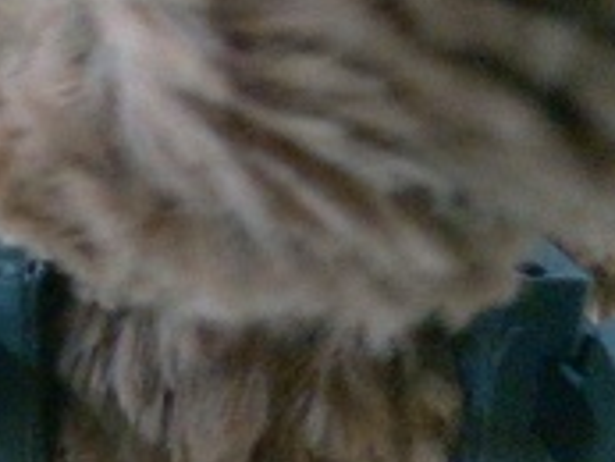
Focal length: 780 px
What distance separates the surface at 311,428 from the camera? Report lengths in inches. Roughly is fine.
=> About 3 inches.
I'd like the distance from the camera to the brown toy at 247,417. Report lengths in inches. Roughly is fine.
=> About 3 inches.
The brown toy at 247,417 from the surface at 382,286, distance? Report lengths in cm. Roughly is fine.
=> About 2 centimeters.
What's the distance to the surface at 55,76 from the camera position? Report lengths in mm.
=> About 60 millimeters.
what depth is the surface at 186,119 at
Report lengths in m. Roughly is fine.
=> About 0.06 meters.
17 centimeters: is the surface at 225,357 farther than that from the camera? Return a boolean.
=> False
